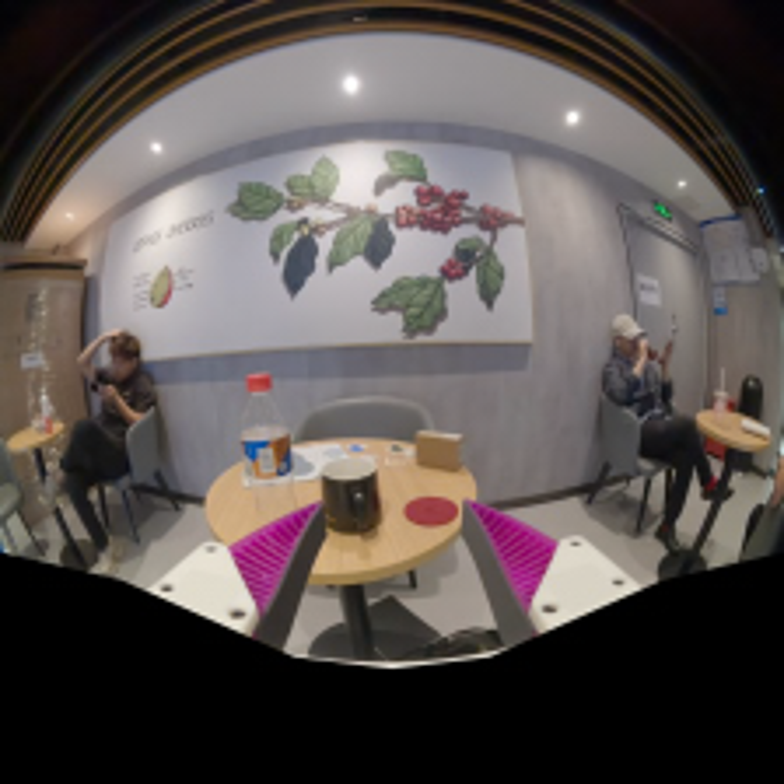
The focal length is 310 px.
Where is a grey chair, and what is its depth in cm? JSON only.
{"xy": [362, 421], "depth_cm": 142.8}
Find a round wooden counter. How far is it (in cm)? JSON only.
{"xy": [250, 509], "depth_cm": 46.2}
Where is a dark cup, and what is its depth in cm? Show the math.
Pixel: (351, 491)
Opposite edges: (323, 495), (376, 495)
Size in the image = 376 - 323 = 53 px
Physical size ≈ 7.8 cm
Depth = focal length · physical size / size in the image = 310 · 7.8 / 53 = 45.6 cm
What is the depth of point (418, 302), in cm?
149.5
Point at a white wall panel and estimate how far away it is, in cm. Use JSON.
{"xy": [334, 239], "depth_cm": 142.9}
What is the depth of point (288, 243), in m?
1.422
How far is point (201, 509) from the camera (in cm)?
171.8
